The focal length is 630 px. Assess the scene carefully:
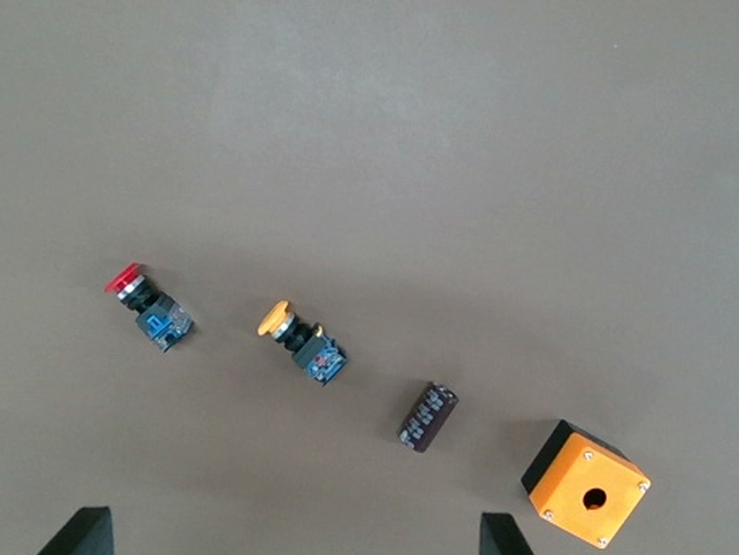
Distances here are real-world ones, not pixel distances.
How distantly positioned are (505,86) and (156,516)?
52.8 cm

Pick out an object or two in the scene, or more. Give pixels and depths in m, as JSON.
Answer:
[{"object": "red-capped button", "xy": [149, 311], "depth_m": 0.541}]

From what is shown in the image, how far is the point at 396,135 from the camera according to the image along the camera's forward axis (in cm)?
55.8

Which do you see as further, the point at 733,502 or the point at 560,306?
the point at 733,502

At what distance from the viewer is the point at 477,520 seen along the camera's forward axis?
623mm

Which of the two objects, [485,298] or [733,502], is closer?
[485,298]

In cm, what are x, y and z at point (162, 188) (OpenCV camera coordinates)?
(-18.7, -8.0, 55.8)

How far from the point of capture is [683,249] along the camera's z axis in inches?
23.01

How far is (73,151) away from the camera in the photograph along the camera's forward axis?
0.550m

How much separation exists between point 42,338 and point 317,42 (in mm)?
373

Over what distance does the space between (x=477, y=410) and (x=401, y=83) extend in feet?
1.018

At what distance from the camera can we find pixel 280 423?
0.599 meters

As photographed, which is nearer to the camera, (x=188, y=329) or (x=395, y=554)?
(x=188, y=329)

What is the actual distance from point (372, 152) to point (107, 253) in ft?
0.849

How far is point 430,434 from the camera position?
57.8 centimetres

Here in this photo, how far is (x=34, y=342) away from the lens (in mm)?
577

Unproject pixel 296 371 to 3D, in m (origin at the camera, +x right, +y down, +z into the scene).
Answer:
(-0.070, 0.089, 0.591)

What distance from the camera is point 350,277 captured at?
0.577 metres
